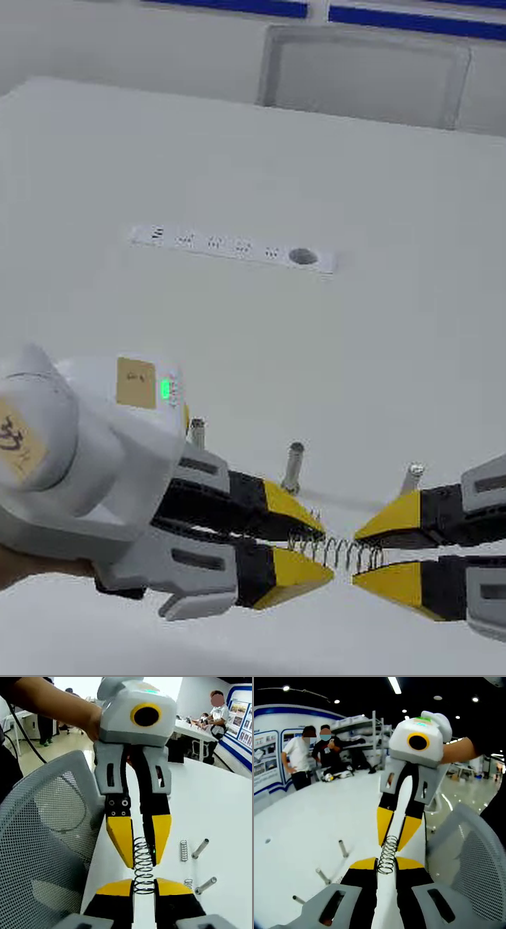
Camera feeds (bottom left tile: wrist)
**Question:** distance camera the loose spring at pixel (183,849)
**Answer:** 308mm

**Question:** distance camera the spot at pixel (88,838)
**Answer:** 342mm

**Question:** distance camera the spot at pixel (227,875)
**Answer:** 263mm

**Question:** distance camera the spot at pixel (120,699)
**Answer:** 109mm

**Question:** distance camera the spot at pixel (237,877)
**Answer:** 258mm

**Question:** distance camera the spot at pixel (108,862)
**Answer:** 277mm

